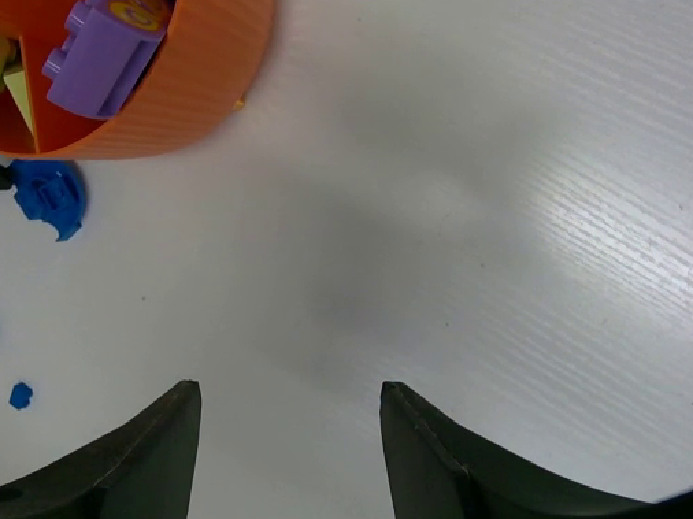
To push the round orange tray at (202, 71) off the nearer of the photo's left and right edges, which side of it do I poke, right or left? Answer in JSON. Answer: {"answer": "right"}
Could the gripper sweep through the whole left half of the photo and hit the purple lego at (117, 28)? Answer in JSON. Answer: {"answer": "yes"}
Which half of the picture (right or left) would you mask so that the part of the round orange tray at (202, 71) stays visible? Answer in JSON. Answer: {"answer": "right"}
